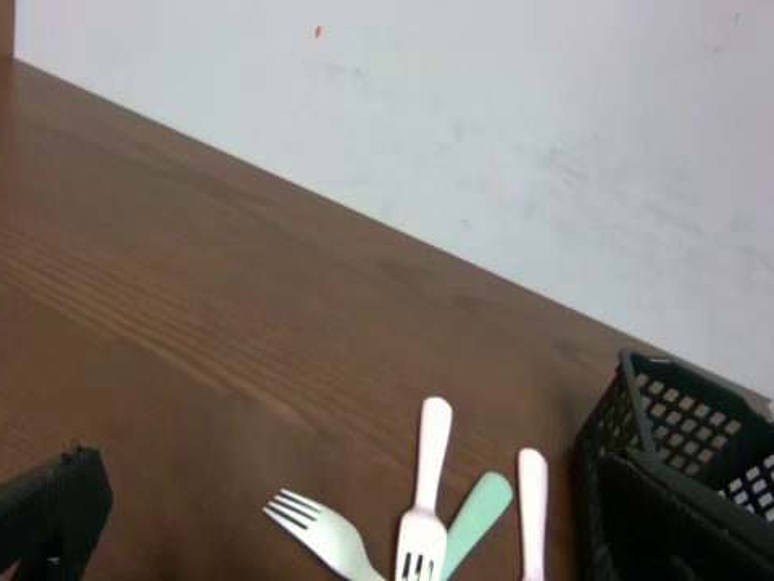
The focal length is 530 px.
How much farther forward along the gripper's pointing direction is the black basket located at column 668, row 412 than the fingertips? ~0.227 metres
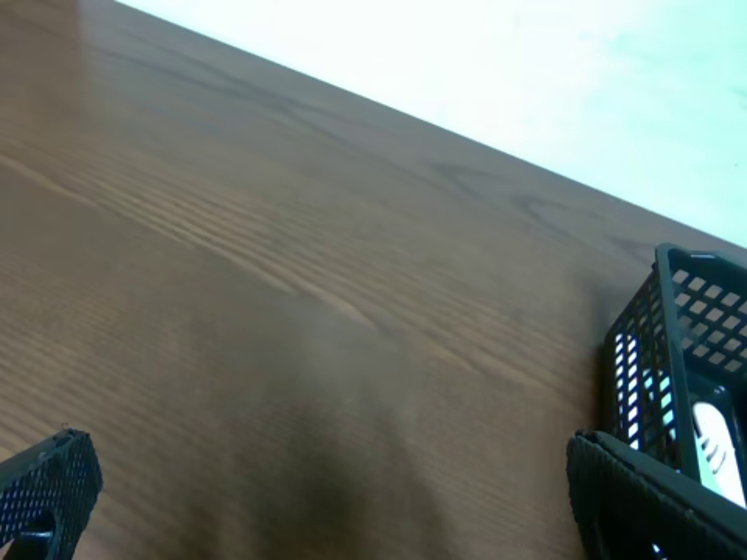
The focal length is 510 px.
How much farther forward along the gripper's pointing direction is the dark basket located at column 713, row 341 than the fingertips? ~0.239 metres
